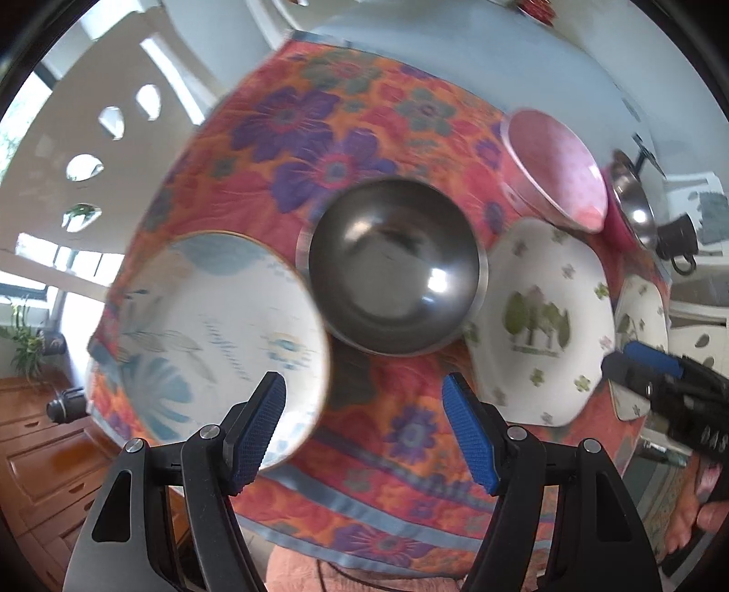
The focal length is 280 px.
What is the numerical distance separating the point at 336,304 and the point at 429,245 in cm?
8.2

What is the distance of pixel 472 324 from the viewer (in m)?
0.213

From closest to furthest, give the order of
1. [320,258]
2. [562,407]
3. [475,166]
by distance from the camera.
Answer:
[320,258]
[562,407]
[475,166]

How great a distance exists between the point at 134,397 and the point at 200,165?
23.5 cm

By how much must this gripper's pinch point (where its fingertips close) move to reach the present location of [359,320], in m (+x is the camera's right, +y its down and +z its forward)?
(-0.001, -0.024, 0.054)

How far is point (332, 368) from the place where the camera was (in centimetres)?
22.5

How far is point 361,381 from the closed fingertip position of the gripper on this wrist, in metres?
0.099

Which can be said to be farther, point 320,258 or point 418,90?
point 418,90

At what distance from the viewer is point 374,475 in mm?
218

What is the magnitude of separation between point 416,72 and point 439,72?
1.48 inches

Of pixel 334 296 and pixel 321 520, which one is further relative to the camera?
pixel 321 520

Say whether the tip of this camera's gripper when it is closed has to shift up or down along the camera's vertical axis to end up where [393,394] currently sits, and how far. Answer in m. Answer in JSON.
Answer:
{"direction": "down", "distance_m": 0.041}

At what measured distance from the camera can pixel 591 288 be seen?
225 mm

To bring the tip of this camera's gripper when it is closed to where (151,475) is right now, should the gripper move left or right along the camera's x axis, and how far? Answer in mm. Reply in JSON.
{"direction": "left", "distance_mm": 60}

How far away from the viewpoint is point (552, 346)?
236mm

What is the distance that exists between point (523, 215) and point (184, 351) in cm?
35.3

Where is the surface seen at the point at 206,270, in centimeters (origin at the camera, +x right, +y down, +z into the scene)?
(-13.4, -2.9, 21.3)

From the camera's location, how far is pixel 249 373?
0.214m

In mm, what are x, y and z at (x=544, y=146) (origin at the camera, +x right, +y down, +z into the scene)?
(209, -180, 233)

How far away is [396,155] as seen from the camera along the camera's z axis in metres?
0.244

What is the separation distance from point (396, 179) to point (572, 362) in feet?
0.831

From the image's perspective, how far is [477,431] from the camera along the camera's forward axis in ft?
0.257

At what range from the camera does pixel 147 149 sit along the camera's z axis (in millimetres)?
254

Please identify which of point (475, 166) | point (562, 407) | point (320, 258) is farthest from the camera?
point (475, 166)

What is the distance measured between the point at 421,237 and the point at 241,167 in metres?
0.183

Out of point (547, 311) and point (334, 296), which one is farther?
point (547, 311)

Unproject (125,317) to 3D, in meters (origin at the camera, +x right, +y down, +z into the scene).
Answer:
(-0.213, 0.012, 0.187)
